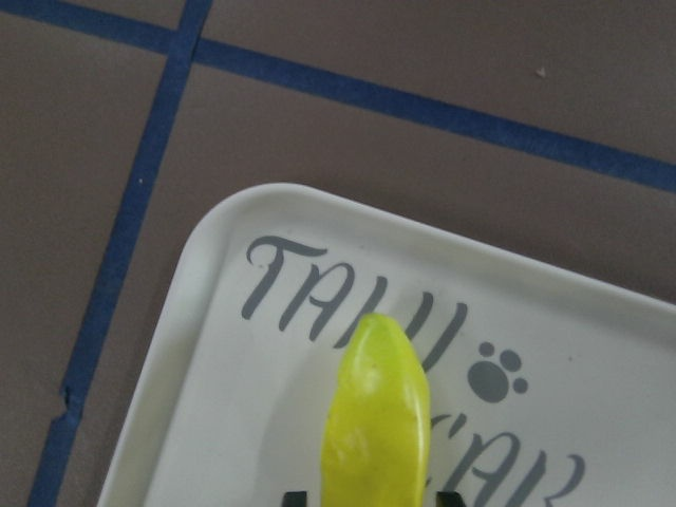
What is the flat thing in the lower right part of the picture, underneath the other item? A white tray with grey lettering
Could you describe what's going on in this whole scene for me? A smooth yellow-green object with a tapered end is seen close up over a white tray decorated with grey lettering and a paw print. The tray rests on a brown surface crossed by strips of blue tape. Two small dark tips, probably the gripper's, poke in at the bottom edge.
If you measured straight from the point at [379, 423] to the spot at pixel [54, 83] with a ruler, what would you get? Around 16.9 centimeters
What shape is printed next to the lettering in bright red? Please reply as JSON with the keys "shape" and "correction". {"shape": "paw print", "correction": "The paw print is grey, not bright red."}
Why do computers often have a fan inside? A fan moves air over the hot parts to keep them from overheating.
